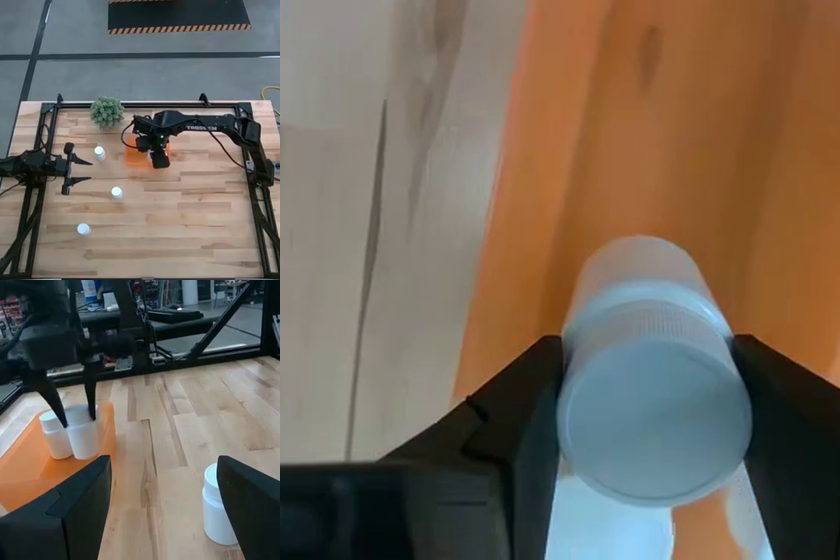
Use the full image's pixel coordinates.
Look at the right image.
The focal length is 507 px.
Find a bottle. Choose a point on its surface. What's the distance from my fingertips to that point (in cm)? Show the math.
Where the fingertips would meet: pixel (656, 364), depth ≈ 10.9 cm
Bottle: pixel (653, 391), depth ≈ 9.1 cm
Ahead = object depth - fingertip depth = 9.1 - 10.9 = -1.8 cm
Right of the fingertips ≈ -0.2 cm
Down from the fingertips ≈ 0.2 cm
Total distance = √(ahead² + right² + down²) = √((-1.8)² + (-0.2)² + 0.2²) = 1.8 cm
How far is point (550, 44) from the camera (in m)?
0.166
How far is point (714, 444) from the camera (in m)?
0.092
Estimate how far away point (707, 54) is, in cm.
16.5
